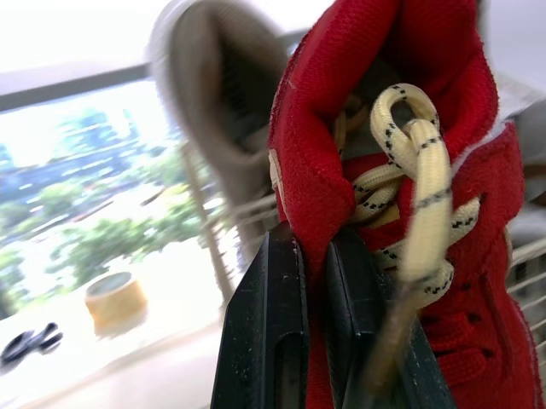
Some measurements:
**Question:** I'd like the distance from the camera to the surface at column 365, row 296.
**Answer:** 6.5 cm.

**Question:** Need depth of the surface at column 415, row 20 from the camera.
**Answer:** 7.0 cm.

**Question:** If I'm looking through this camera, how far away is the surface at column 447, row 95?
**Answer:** 7.9 cm.

